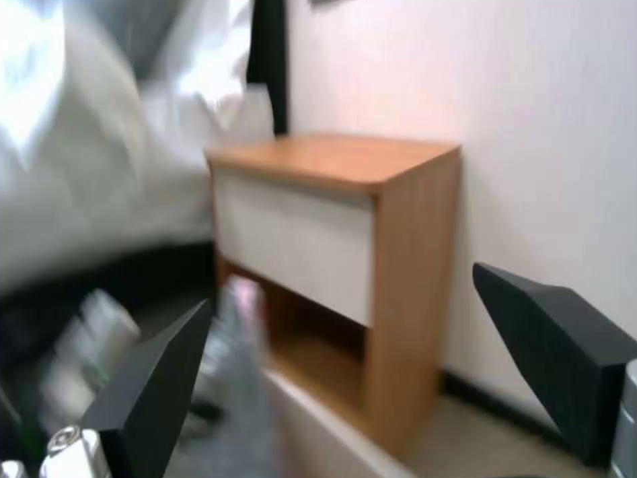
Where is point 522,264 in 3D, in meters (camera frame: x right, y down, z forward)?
(0.386, 0.037, 0.613)

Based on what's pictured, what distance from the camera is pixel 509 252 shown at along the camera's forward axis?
62.3cm

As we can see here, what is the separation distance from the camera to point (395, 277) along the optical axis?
492mm

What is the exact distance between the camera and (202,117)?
2.329ft

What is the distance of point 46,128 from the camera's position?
42.6cm

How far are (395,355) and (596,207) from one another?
37.4 centimetres

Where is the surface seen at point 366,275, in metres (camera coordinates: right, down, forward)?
(0.067, 0.038, 0.452)

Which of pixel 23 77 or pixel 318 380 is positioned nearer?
pixel 23 77

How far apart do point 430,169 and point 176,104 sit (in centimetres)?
50.8

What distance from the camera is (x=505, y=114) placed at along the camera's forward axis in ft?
1.920

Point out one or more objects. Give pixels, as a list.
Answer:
- table (333, 165)
- blurred bag (243, 373)

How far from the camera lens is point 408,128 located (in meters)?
0.710

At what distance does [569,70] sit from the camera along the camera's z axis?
516 mm

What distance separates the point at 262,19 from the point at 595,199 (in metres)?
0.764

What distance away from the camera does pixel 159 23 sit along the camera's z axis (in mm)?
731

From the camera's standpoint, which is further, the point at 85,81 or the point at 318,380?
the point at 318,380

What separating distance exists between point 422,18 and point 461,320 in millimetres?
480

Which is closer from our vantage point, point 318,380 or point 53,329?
point 53,329
